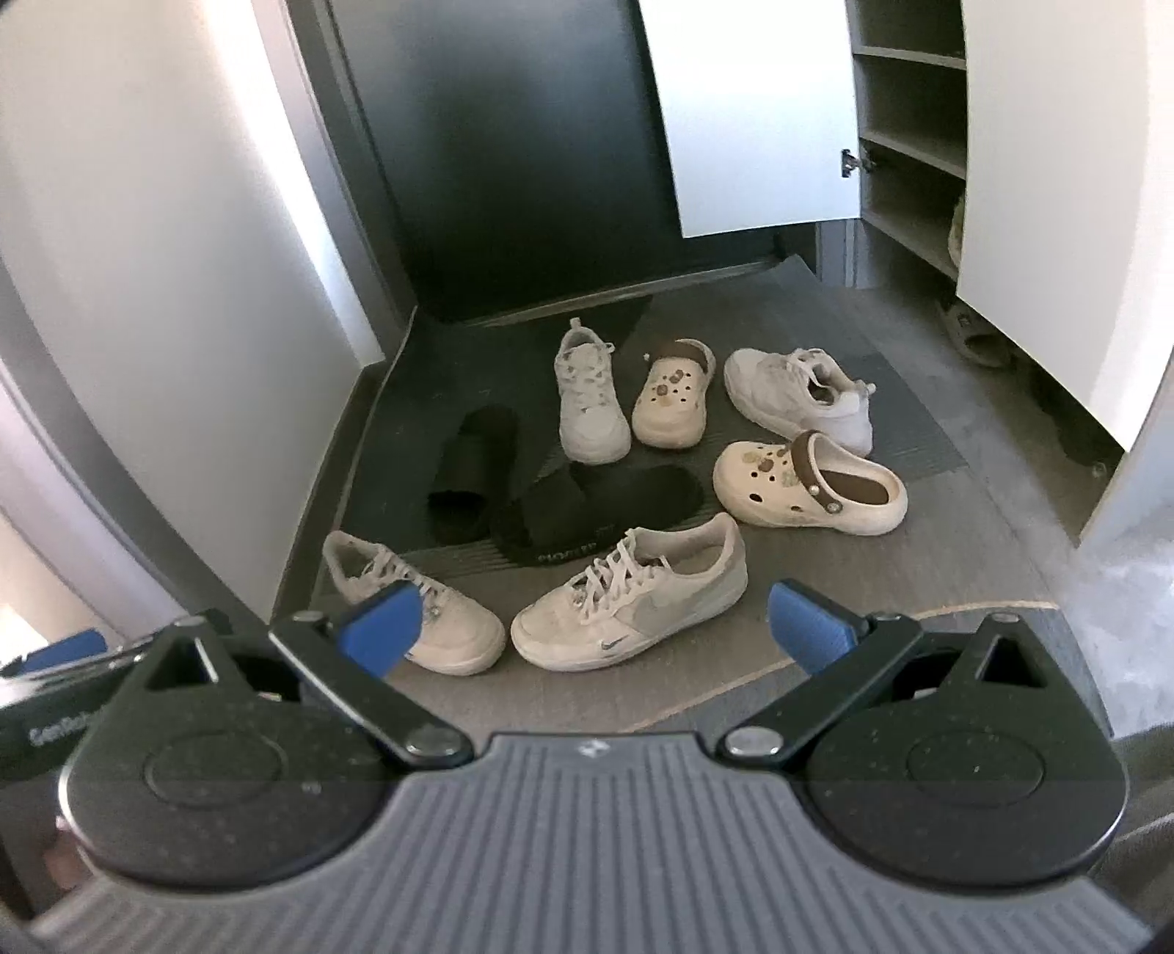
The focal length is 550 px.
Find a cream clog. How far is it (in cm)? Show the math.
Pixel: (672, 404)
Endpoints: (642, 388), (706, 398)
Apparent span = sqrt((706 - 642)^2 + (398 - 388)^2) = 65 px
Real span: about 9.9 cm
Depth = focal length * real span / apparent span = 550 * 9.9 / 65 = 83.8 cm
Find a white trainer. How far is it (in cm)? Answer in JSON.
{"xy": [591, 404], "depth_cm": 81.7}
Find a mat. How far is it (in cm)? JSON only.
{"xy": [910, 441], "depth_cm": 72.4}
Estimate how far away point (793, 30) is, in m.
0.70
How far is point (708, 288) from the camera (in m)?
1.15
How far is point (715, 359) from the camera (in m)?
0.96
